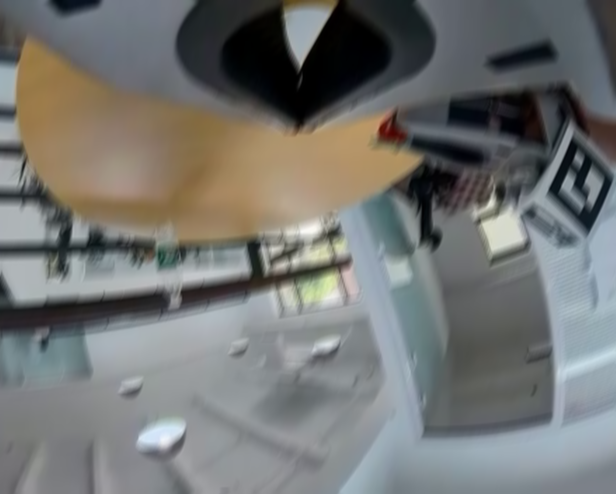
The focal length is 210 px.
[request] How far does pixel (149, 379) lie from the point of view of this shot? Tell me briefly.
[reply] 4.13 m from the camera.
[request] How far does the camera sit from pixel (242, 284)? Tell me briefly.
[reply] Looks like 0.88 m.
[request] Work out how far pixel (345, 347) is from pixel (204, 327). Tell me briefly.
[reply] Roughly 4.14 m in a straight line.
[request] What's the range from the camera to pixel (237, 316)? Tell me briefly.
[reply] 6.65 m from the camera.
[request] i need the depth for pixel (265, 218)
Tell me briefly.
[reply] Depth: 0.75 m.
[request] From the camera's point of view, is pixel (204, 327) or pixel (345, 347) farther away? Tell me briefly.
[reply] Pixel (204, 327) lies farther out.
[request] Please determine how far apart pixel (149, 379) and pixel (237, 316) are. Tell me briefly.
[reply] Around 3.24 m, point to point.
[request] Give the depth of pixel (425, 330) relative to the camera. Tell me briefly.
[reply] 1.69 m.
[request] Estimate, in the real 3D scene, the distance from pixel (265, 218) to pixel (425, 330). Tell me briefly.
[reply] 1.73 m or so.
